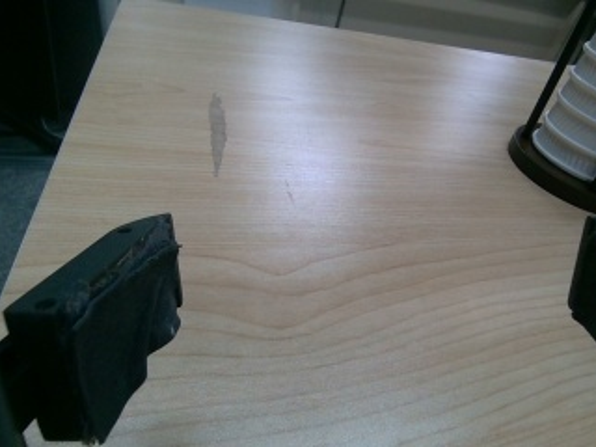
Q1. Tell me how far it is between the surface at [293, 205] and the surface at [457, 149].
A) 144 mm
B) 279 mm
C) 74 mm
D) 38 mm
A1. A

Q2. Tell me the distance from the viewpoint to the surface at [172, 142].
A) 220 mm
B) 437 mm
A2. A

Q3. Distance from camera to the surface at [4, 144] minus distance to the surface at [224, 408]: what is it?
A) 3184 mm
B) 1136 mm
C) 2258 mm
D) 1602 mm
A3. B

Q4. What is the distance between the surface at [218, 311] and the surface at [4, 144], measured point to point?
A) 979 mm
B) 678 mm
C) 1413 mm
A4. C

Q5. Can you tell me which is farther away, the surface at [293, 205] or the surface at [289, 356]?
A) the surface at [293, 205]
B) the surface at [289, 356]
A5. A

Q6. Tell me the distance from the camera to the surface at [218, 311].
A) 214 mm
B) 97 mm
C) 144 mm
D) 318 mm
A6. C

